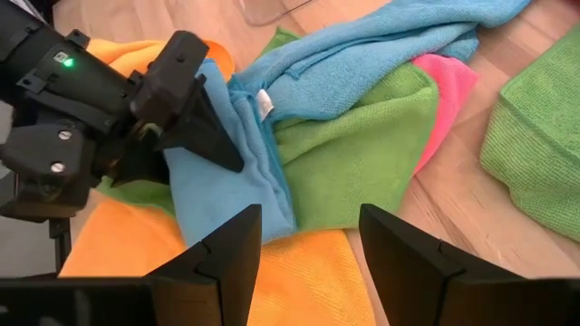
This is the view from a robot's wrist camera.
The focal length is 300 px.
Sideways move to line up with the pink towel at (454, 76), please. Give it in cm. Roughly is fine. Right by 12 centimeters
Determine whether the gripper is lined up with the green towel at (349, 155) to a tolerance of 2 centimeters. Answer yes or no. No
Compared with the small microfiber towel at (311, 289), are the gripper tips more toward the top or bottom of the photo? Top
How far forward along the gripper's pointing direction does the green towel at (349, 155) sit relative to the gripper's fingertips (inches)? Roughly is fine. 5 inches
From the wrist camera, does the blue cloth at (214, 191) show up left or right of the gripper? Left
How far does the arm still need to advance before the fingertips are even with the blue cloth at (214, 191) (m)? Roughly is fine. 0.11 meters
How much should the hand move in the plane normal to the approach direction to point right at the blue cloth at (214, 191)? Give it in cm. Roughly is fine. Left by 7 centimeters; down by 4 centimeters
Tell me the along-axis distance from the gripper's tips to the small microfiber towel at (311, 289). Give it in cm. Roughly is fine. 7 centimeters
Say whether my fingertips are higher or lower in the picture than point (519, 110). Lower
